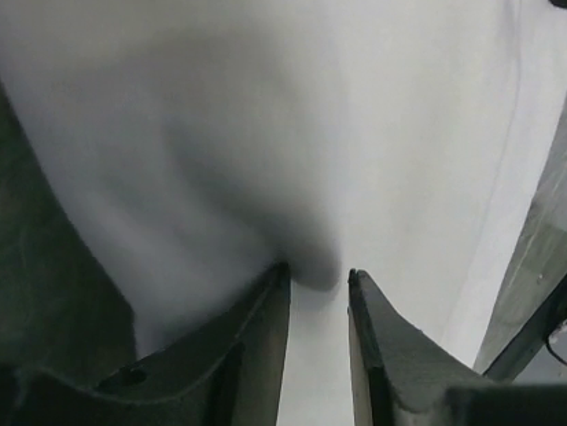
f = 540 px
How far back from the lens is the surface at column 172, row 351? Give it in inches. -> 4 inches
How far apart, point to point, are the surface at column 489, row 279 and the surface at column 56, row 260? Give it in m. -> 0.25 meters
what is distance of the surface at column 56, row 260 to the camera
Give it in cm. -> 10 centimeters
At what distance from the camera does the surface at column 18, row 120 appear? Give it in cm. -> 9 centimeters
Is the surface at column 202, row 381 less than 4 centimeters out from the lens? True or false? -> false
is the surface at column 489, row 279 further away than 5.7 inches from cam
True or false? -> true
